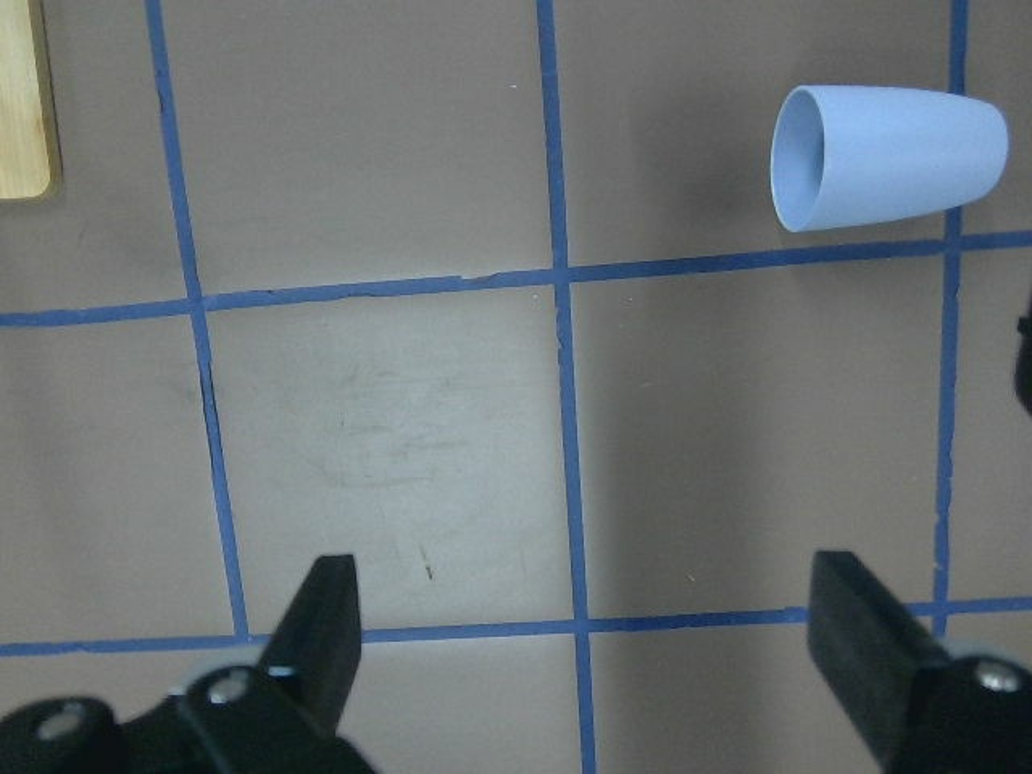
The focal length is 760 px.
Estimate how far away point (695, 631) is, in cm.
51.8
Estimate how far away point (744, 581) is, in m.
0.509
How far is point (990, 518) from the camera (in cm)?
49.3
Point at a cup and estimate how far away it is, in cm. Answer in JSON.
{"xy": [861, 153], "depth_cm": 38.8}
